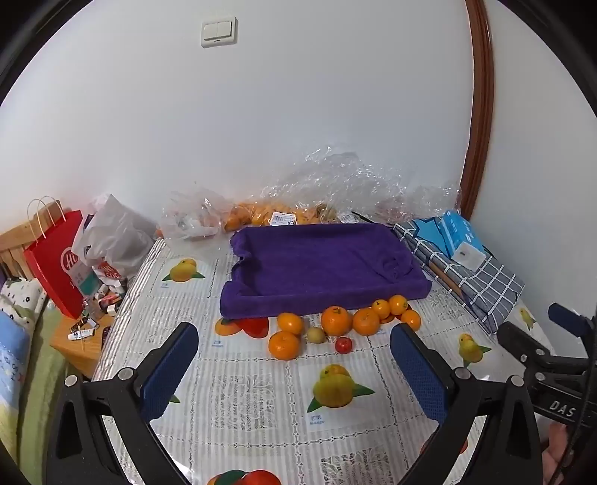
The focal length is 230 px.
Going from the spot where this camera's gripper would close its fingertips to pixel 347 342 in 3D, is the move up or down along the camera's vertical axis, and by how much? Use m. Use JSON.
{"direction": "down", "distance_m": 0.078}

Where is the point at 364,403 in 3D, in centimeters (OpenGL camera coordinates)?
(8.6, -17.8, -23.4)

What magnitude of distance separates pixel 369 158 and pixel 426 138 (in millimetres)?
210

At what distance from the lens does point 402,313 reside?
0.334 metres

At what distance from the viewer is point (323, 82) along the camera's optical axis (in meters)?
0.449

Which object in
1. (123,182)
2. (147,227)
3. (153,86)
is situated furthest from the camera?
(147,227)

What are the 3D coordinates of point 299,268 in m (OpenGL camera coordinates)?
(0.007, -0.018, -0.434)

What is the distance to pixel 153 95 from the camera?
397 mm

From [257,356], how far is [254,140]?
49.7cm

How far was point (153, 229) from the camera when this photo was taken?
24.67 inches

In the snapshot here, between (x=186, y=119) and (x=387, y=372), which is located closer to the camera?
(x=387, y=372)

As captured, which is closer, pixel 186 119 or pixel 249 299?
pixel 249 299

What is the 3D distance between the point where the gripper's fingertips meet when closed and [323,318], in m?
0.198

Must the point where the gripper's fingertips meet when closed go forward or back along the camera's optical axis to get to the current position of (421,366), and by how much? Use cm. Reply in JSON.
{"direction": "back", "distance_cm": 5.6}

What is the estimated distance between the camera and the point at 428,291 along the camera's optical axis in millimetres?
381

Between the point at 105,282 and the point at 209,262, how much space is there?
0.431 m

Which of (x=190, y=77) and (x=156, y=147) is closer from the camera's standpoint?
(x=190, y=77)

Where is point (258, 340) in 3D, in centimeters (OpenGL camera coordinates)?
(-5.2, -11.7, -31.2)

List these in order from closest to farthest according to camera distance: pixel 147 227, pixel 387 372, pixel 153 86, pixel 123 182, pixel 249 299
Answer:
pixel 387 372 < pixel 249 299 < pixel 153 86 < pixel 123 182 < pixel 147 227

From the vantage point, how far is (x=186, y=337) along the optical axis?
92 mm

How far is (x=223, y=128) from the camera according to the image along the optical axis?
49.6 cm

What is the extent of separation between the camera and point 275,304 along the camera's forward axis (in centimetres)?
33.5

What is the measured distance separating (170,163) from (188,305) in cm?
41.4

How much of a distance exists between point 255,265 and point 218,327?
0.145m

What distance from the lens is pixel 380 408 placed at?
22.6 centimetres

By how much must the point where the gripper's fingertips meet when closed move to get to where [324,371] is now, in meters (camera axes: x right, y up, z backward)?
(0.039, -0.114, -0.145)

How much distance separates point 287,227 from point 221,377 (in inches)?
13.15
